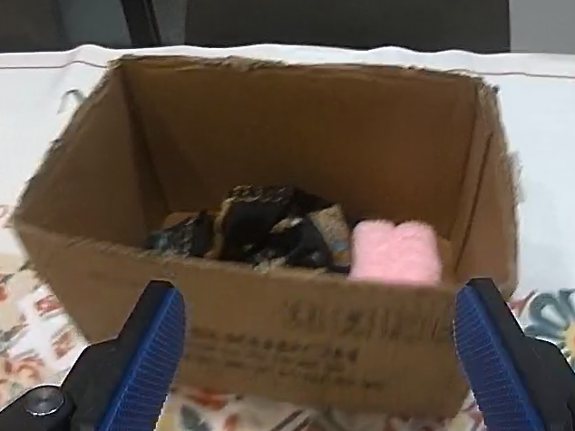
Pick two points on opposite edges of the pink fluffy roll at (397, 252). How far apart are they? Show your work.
Physical span ≈ 5.5 cm
Endpoints: (350, 251), (440, 254)
Span in the image = √((440 − 350)² + (254 − 251)²) = 90 px
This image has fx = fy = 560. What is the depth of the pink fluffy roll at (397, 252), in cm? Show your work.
Depth = focal length × physical span ÷ span in the image = 560 × 5.5 ÷ 90 = 34.2 cm
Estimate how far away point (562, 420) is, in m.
0.073
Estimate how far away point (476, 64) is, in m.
0.573
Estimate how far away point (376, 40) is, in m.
0.633
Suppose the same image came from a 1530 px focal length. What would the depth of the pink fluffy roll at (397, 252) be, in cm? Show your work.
Depth = focal length × physical span ÷ span in the image = 1530 × 5.5 ÷ 90 = 93.5 cm
